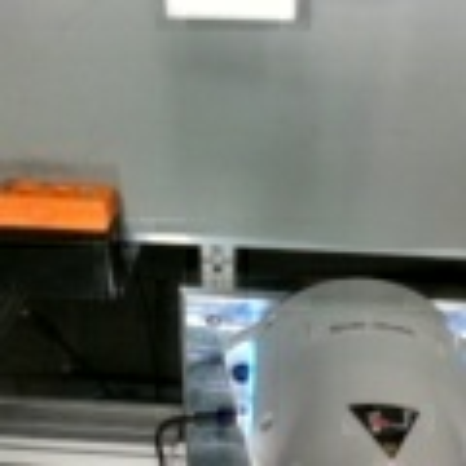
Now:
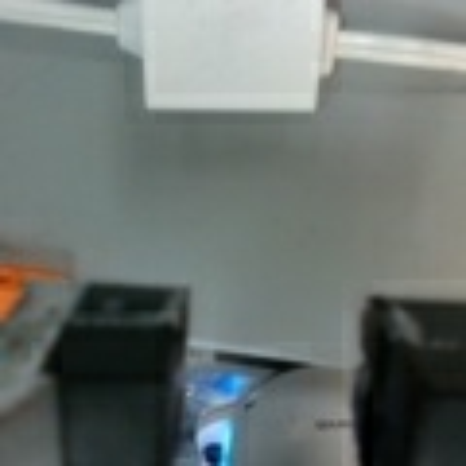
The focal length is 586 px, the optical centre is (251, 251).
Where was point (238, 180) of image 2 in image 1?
[251, 89]
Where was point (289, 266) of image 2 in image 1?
[297, 162]
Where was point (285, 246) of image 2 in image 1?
[293, 144]
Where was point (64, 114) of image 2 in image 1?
[104, 44]
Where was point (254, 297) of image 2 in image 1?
[270, 193]
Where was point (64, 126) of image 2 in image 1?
[104, 54]
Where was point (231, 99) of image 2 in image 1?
[243, 7]
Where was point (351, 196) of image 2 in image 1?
[345, 93]
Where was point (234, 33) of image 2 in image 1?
out of view
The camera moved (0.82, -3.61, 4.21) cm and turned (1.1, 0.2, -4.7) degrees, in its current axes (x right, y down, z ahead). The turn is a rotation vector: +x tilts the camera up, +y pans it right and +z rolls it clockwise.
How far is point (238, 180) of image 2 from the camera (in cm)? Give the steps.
Match in image 1: (251, 89)
Lens distortion: small
With the camera's turn undone = (251, 89) rotated by (-1.1, -0.2, 4.7) degrees = (262, 101)
Parallax in y = 101 - 180 = -79 px
Pixels from centre = 101 - 251 = -150 px
Depth = (focal length * move down - pixels from centre * move ahead) / parallax = (586 * (-3.61) - (-150) * 4.21) / (-79) = (-2115.46 - (-631.5)) / (-79) = -1483.96 / (-79) = 18.8 cm
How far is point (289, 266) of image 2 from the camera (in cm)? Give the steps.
Match in image 1: (297, 162)
Lens distortion: small
With the camera's turn undone = (297, 162) rotated by (-1.1, -0.2, 4.7) degrees = (301, 177)
Parallax in y = 177 - 266 = -89 px
Pixels from centre = 177 - 251 = -74 px
Depth = (focal length * move down - pixels from centre * move ahead) / parallax = (586 * (-3.61) - (-74) * 4.21) / (-89) = (-2115.46 - (-311.54)) / (-89) = -1803.92 / (-89) = 20.3 cm
